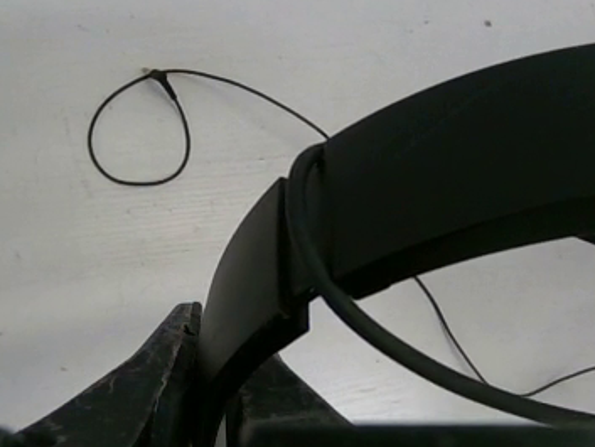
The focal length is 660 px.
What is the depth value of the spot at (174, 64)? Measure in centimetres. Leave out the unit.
47.4

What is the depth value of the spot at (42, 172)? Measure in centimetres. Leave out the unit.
43.8

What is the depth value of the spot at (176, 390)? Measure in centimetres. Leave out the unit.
9.5

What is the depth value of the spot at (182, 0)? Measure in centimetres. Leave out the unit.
48.0

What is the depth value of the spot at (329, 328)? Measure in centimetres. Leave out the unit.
49.1

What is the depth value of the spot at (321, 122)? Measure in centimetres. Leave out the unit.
50.5

